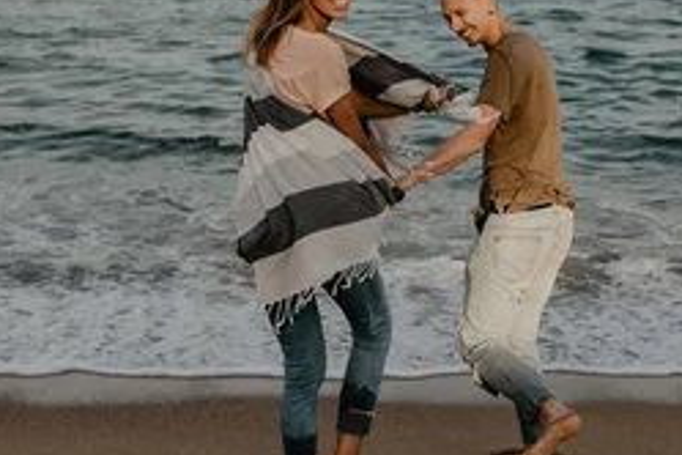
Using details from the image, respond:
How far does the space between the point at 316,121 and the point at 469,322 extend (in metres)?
1.11

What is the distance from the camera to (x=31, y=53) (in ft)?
55.0

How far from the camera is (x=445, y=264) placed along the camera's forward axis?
7939 millimetres

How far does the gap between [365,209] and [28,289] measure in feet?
14.0

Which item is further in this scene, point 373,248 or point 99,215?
point 99,215

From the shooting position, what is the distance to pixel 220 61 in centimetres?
1642

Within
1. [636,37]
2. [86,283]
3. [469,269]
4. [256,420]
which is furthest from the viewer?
[636,37]

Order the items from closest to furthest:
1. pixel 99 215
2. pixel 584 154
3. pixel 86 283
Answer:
pixel 86 283 → pixel 99 215 → pixel 584 154

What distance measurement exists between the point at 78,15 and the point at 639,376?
1617 cm

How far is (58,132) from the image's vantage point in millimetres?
12058

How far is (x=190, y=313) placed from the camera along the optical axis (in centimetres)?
705

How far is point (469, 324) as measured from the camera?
14.4 feet

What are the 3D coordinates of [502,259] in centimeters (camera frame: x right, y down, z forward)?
(60, 12, 429)

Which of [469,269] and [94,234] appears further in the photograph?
[94,234]

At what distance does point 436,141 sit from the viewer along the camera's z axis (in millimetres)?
13439

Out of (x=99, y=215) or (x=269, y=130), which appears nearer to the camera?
(x=269, y=130)

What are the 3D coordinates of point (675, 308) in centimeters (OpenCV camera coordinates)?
(202, 49, 698)

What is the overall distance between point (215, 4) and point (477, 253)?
17882mm

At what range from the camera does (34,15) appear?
66.3 ft

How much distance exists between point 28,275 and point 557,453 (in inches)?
163

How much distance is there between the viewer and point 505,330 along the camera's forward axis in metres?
4.33

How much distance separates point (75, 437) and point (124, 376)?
760mm

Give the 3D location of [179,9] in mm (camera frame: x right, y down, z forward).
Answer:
(-2839, -3850, 20844)
